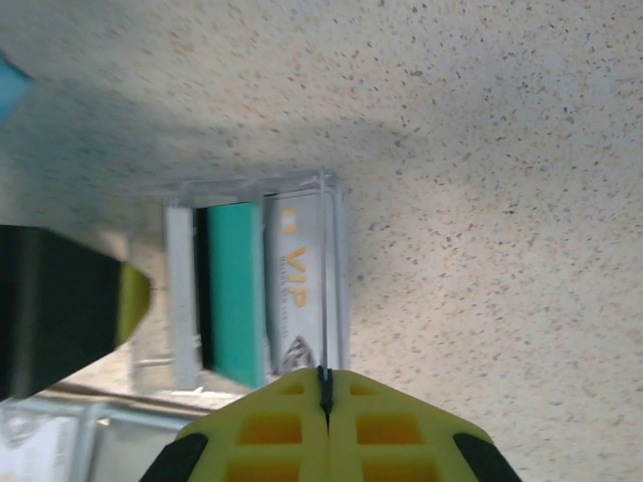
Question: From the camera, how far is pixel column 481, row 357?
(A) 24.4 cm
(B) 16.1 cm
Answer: A

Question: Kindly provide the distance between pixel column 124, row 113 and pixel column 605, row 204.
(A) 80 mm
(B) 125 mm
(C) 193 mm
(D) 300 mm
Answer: D

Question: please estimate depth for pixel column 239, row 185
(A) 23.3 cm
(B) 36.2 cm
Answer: A

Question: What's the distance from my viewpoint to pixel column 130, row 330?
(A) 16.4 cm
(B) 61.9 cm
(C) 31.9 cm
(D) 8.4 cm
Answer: A

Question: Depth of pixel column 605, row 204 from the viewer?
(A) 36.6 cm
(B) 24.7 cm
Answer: B

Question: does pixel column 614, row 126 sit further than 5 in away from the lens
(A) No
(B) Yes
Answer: B

